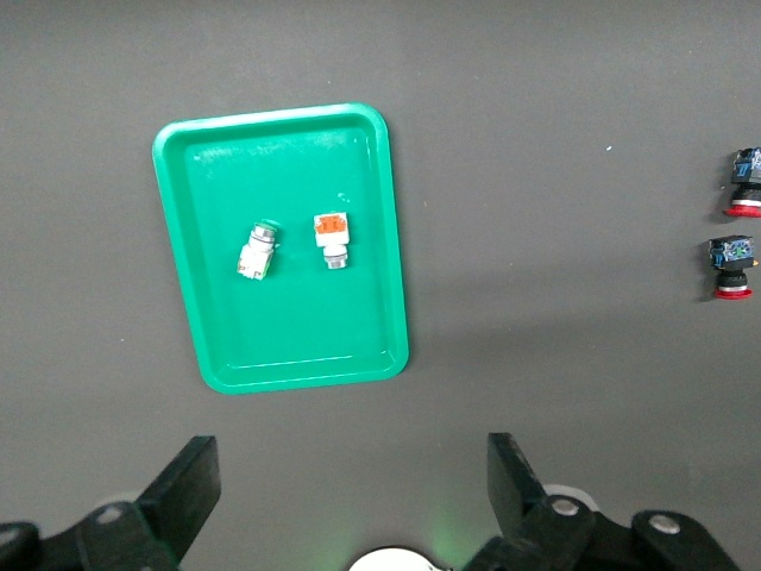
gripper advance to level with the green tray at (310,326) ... 0.43 metres
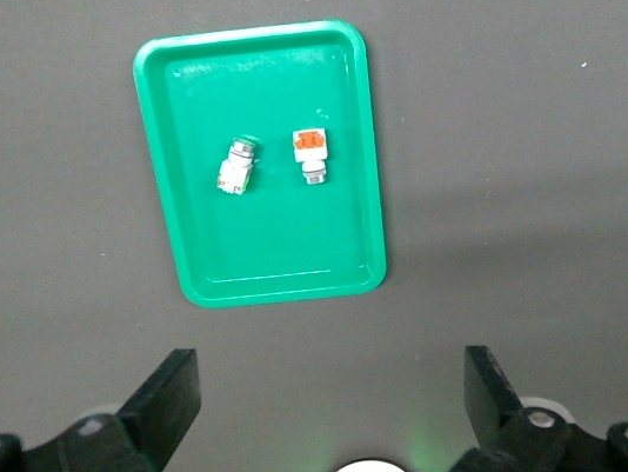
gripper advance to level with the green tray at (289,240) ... 0.43 metres
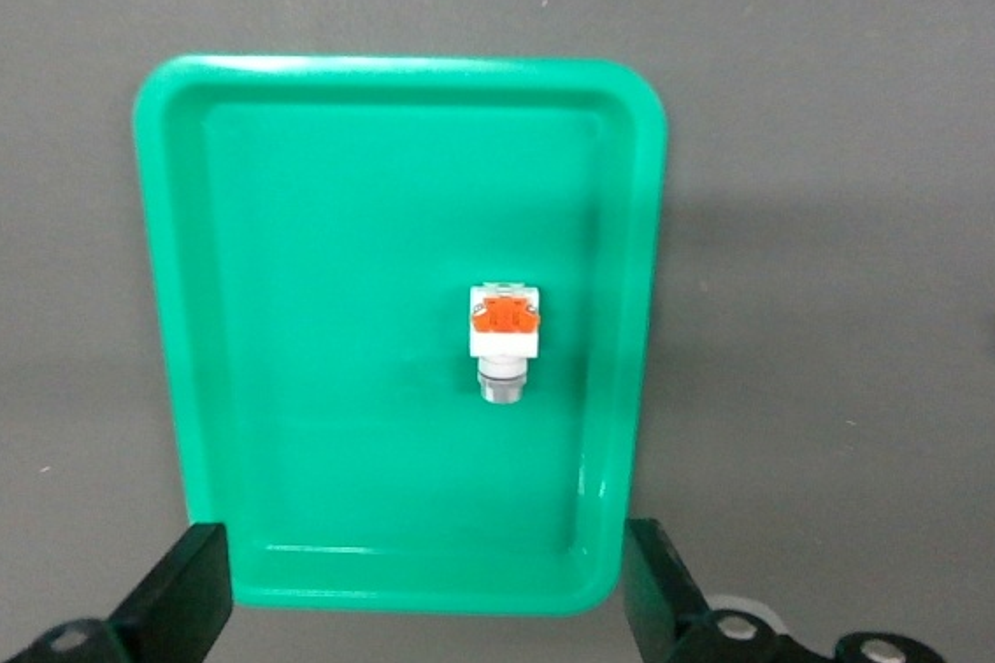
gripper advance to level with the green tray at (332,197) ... 0.22 metres
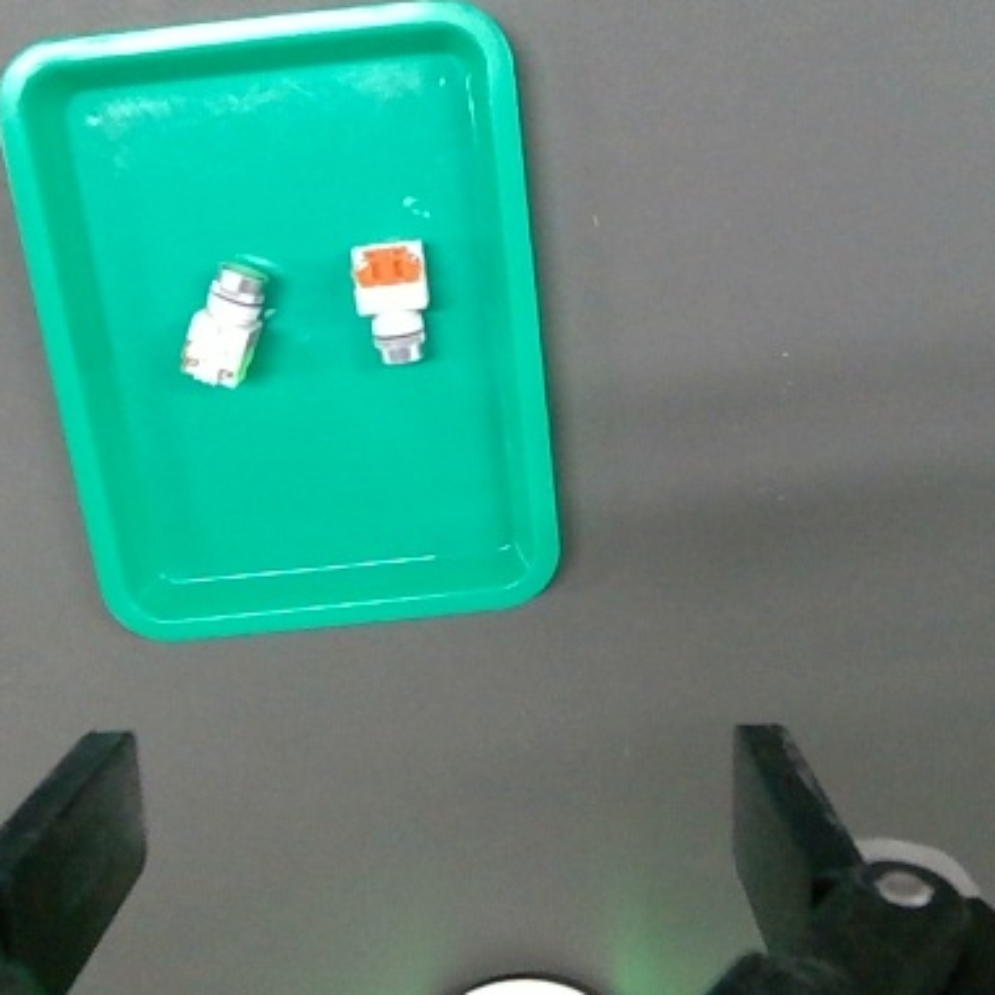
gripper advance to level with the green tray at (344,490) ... 0.43 metres
